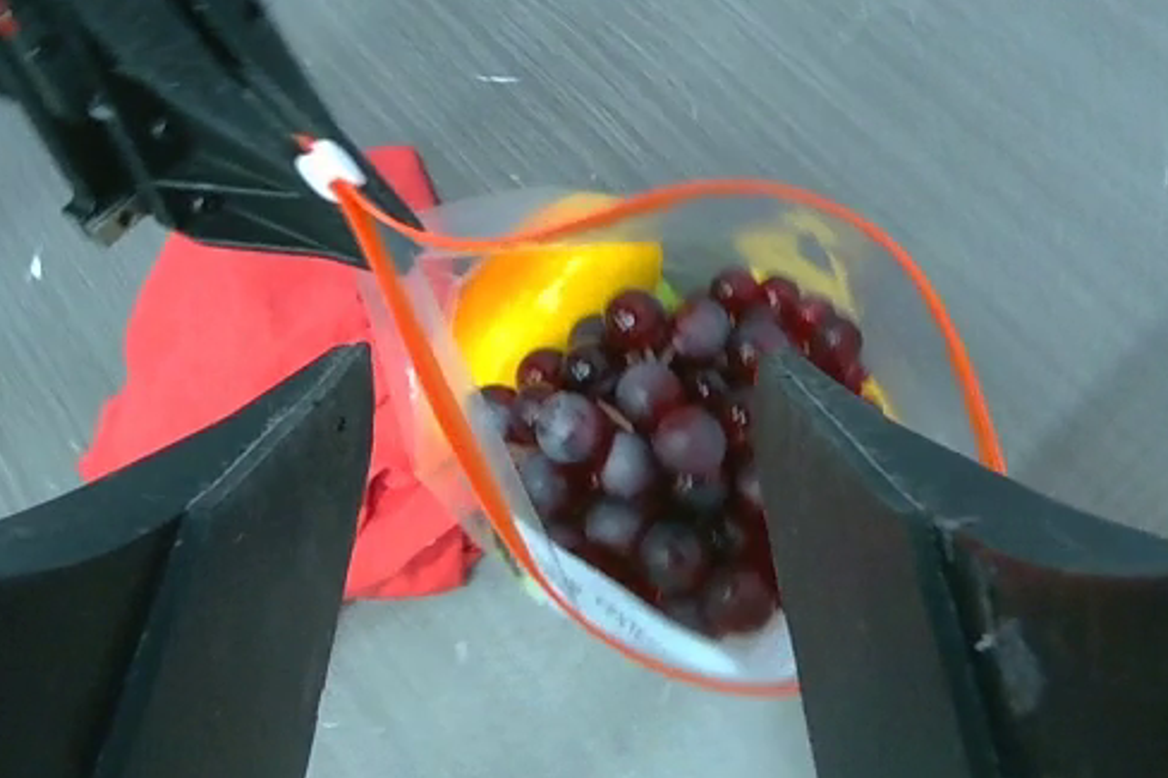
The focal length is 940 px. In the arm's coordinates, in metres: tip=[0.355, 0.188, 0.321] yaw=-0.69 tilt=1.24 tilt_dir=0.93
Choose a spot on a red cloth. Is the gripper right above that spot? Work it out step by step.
Red cloth: at (228, 324)
Where the gripper would land: (636, 475)
Gap right in the image ≈ -0.189 m
Gap up in the image ≈ 0.083 m
Image right, in the arm's axes = (cos(yaw), sin(yaw)) = (cos(-0.69), sin(-0.69)) = (0.771, -0.637)
Image up, in the arm's axes = (-sin(yaw), cos(yaw)) = (0.637, 0.771)
Move = gap right · image right + gap up · image up = -0.189 · (0.771, -0.637) + 0.083 · (0.637, 0.771) = (-0.093, 0.184) m
Target = tip + move = (0.355, 0.188) + (-0.093, 0.184) = (0.262, 0.372) m
Distance to move = √((-0.093)² + 0.184²) = 0.206 m
Lined up (within 0.02 m)? 0.206 ≥ 0.02, so no
